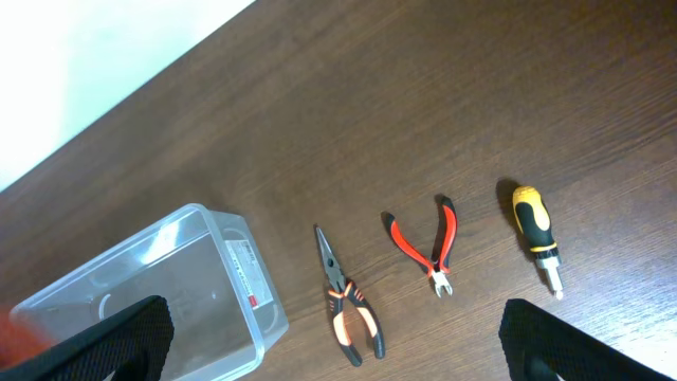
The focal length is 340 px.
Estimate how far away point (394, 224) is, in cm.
40.0
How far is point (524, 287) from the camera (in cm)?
36.7
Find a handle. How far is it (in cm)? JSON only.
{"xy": [532, 215], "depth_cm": 34.5}
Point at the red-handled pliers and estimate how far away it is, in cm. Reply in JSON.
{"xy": [436, 265], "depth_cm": 38.4}
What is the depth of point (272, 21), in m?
0.479
